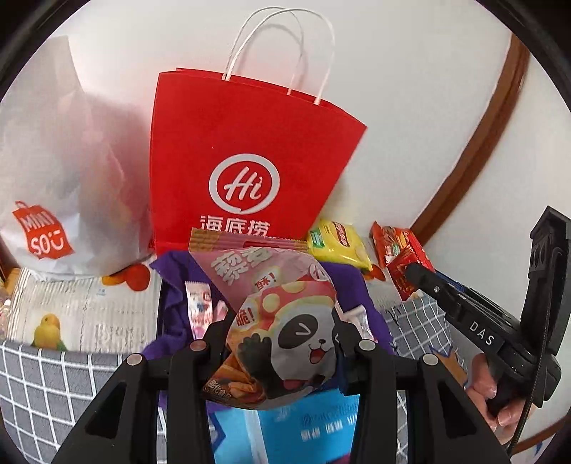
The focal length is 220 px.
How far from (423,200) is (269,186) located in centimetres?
51.2

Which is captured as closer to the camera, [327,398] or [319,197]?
[327,398]

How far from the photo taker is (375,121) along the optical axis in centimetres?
32.3

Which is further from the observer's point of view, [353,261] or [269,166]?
[353,261]

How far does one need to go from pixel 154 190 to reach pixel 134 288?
14.8 centimetres

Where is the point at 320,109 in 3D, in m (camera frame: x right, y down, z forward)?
(0.040, -0.141, 0.191)

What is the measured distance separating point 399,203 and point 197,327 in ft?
1.780

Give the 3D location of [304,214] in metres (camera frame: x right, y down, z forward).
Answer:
(0.032, -0.046, 0.300)

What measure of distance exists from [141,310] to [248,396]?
0.834 feet

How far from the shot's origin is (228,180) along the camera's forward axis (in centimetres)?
23.6

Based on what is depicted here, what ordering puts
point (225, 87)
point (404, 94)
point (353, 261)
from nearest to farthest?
1. point (225, 87)
2. point (404, 94)
3. point (353, 261)

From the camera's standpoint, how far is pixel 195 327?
226 millimetres

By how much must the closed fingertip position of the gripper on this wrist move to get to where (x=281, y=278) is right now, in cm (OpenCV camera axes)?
(0.0, -2.2, -3.8)

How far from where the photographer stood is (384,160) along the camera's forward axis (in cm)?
39.8

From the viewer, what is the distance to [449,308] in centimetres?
11.0

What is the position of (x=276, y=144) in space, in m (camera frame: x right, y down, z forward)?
(-0.005, -0.110, 0.215)

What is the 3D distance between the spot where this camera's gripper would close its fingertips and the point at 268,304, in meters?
0.050

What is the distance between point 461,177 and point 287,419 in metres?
0.675

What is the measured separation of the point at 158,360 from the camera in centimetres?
7.0

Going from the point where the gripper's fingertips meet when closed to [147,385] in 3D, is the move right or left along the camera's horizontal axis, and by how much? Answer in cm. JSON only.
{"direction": "left", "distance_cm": 4.8}

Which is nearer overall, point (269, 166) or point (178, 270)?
point (269, 166)

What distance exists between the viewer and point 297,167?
24.2cm

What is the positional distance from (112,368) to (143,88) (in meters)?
0.347

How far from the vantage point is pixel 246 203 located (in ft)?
0.878

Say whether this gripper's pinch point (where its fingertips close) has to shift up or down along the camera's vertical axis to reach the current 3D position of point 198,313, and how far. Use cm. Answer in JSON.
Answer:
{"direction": "down", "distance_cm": 4.2}

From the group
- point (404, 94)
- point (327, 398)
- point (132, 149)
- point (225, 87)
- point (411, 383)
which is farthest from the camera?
point (404, 94)

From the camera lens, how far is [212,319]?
0.247 m
